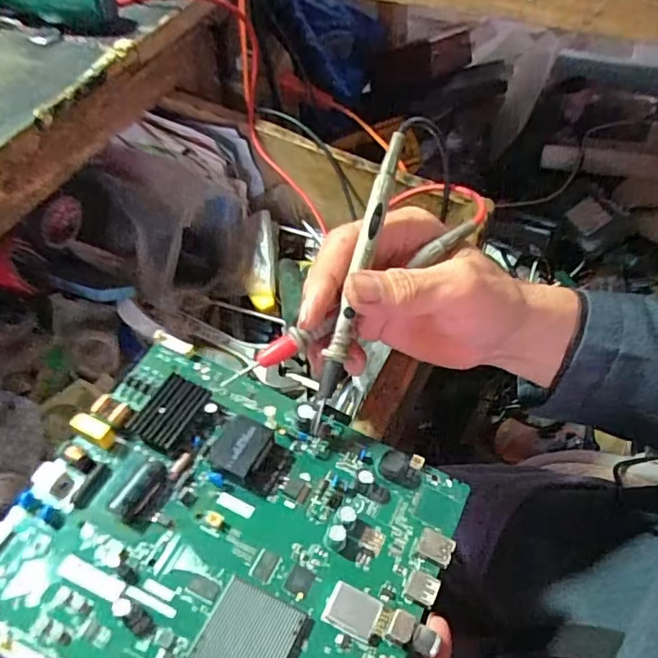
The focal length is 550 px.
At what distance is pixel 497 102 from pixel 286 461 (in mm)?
729

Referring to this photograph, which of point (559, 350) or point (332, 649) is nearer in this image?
point (332, 649)

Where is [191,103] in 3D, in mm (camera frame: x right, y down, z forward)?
(-111, -178, 487)

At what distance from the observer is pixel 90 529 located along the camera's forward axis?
261 millimetres

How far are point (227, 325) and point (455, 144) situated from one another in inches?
20.22

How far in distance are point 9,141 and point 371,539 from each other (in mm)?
293

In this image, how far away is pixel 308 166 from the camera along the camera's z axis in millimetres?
475

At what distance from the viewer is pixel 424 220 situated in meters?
0.296

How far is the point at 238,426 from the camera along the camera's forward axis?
11.17 inches

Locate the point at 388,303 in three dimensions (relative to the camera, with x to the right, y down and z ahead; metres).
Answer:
(0.028, -0.010, 0.257)

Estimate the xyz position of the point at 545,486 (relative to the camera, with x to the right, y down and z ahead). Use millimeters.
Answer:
(197, 145, 479)

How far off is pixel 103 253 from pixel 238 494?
10.26 inches

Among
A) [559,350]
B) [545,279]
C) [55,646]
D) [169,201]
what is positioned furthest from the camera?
[545,279]

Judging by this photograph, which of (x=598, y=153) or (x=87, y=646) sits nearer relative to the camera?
(x=87, y=646)

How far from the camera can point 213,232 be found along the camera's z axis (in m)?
0.462

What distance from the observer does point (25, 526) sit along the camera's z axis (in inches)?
10.20

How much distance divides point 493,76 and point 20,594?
85.9 centimetres

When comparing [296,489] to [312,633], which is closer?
[312,633]

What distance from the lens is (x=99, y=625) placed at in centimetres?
23.6

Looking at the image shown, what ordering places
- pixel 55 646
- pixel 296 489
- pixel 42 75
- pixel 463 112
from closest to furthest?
pixel 55 646 < pixel 296 489 < pixel 42 75 < pixel 463 112

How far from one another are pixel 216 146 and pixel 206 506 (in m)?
0.304

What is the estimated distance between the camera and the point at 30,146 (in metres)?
0.346

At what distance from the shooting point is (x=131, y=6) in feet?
1.377
